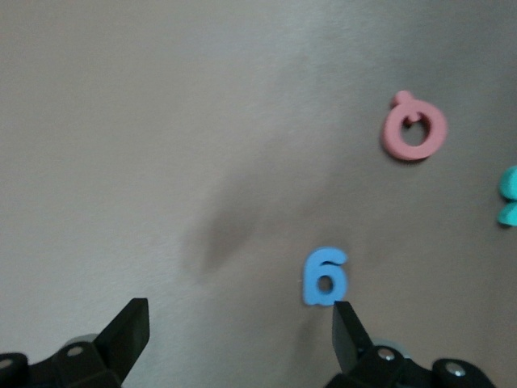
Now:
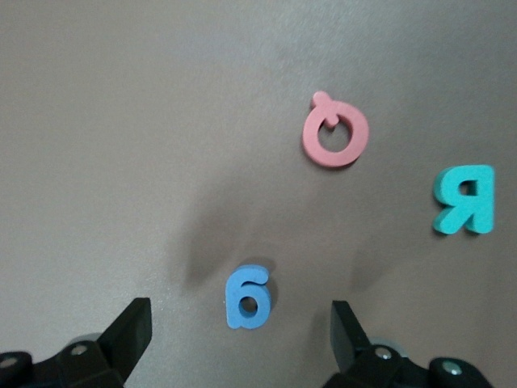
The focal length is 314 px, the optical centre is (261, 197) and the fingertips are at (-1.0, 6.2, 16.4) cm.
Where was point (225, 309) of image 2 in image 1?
[301, 287]
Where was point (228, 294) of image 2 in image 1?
[307, 273]
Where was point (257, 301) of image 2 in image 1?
[334, 280]
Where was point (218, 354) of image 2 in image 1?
[291, 329]
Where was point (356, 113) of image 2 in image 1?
[436, 112]
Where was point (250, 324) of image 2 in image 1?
[326, 301]
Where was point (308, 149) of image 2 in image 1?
[390, 143]
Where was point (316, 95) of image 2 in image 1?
[398, 94]
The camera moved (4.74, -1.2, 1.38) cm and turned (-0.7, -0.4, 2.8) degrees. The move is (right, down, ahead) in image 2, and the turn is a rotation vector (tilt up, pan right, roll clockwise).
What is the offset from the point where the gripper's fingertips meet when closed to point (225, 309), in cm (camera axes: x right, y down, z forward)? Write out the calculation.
Match in image 1: (301, 287)
Lens distortion: small
With the camera's turn undone = (301, 287) rotated by (0.7, 0.4, -2.8) degrees = (307, 281)
Disparity in x = 307 - 225 = 82 px
Pixels from centre = 307 - 261 = 46 px
Depth = (focal length * move right - pixels from centre * move ahead) / disparity = (314 * 4.74 - 46 * 1.38) / 82 = (1488.36 - 63.48) / 82 = 1424.88 / 82 = 17.4 cm
Right of the camera = (x - centre x) * depth / focal length = (225 - 261) * 17.4 / 314 = -2.0 cm
Down from the camera = (y - centre y) * depth / focal length = (309 - 197) * 17.4 / 314 = 6.2 cm
From the fingertips = (right, down, depth) - fingertips = (-2.0, 6.2, 17.4) - (-1.0, 6.2, 16.4) = (-1.0, 0.0, 1.0) cm
Between the fingers? maybe
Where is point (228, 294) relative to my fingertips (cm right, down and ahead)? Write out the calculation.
Match in image 1: (307, 273)
Lens distortion: small
With the camera's turn undone = (307, 273) rotated by (0.7, 0.4, -2.8) degrees = (313, 267)
Disparity in x = 313 - 228 = 85 px
Pixels from centre = 313 - 261 = 52 px
Depth = (focal length * move right - pixels from centre * move ahead) / disparity = (314 * 4.74 - 52 * 1.38) / 85 = (1488.36 - 71.76) / 85 = 1416.6 / 85 = 16.7 cm
Right of the camera = (x - centre x) * depth / focal length = (228 - 261) * 16.7 / 314 = -1.8 cm
Down from the camera = (y - centre y) * depth / focal length = (294 - 197) * 16.7 / 314 = 5.2 cm
From the fingertips = (right, down, depth) - fingertips = (-1.8, 5.2, 16.7) - (-1.0, 6.2, 16.4) = (-0.8, -1.0, 0.3) cm
Between the fingers? maybe
